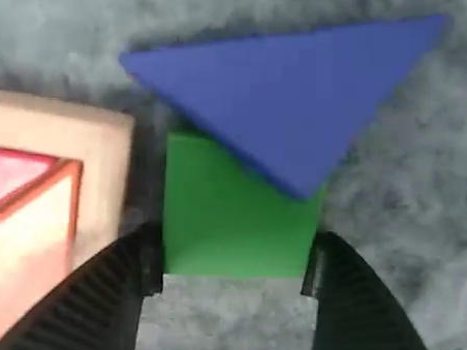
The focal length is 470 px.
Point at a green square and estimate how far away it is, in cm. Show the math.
Position in the image: (232, 217)
Edge pixels: (164, 201), (319, 209)
Size in the image = √((319 - 164)² + (209 - 201)²) = 155 px
Actual size ≈ 3.5 cm
Distance from the camera = focal length · actual size / size in the image = 470 · 3.5 / 155 = 10.6 cm
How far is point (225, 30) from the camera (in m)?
0.100
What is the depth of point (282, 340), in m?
0.133
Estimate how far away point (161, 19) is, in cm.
10.0
